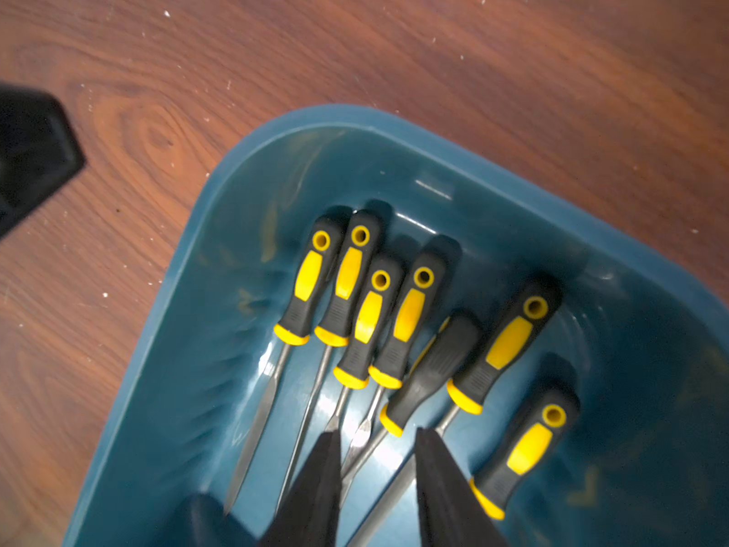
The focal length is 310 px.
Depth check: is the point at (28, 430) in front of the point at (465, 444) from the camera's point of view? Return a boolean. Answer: false
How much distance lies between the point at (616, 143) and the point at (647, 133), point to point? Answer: Somewhere around 1.2 cm.
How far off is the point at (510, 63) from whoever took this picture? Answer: 14.1 cm.
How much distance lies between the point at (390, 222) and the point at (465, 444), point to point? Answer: My estimate is 10.7 cm.
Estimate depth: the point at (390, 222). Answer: Looks like 15.3 cm.
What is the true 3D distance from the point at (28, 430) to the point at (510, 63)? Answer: Estimated: 36.5 cm.
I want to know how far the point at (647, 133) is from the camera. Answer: Maybe 13.1 cm.
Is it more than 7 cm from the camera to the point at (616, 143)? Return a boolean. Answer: true
